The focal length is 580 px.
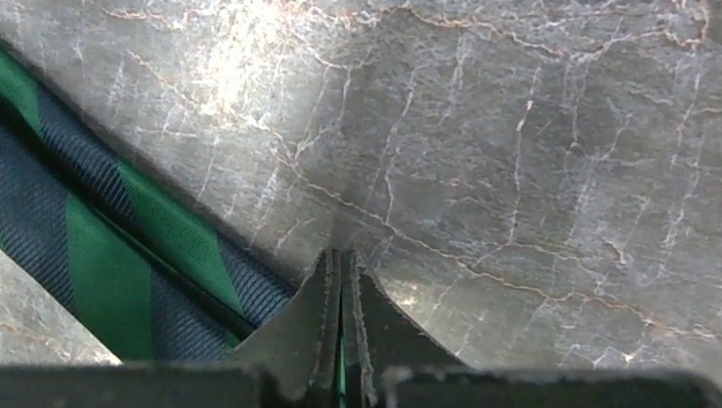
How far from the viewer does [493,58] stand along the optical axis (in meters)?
0.127

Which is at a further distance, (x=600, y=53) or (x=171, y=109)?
(x=171, y=109)

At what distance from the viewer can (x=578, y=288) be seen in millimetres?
143

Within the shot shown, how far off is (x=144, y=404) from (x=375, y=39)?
11.1 centimetres

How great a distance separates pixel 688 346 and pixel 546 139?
63 mm

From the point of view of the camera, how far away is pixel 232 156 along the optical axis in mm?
149

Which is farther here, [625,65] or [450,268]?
[450,268]

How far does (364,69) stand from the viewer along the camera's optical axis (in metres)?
0.134

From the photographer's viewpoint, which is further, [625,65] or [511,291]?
[511,291]

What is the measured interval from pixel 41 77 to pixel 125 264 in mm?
55

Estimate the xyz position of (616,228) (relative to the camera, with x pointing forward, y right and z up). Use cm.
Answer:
(13.6, 5.9, -0.6)

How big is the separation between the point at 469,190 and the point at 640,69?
0.045 m

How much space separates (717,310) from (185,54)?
0.463 feet

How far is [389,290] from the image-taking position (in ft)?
0.506

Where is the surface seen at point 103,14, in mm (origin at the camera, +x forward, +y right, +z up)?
(142, -64, 47)

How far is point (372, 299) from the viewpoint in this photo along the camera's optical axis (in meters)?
0.107

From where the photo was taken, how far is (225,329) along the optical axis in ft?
0.533

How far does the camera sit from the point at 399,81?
0.437 ft

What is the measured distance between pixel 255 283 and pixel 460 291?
54 mm

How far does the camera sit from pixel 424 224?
0.145 metres

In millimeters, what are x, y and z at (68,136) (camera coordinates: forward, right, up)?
(151, -77, 18)
